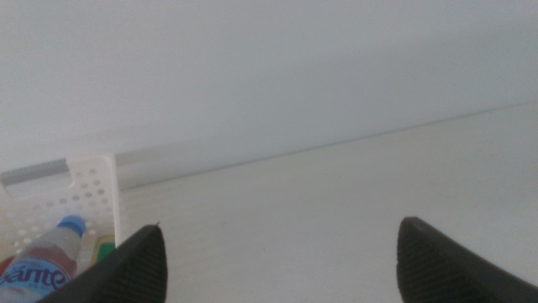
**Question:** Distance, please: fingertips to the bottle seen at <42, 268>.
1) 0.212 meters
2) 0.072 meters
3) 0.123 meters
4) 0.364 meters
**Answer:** 4) 0.364 meters

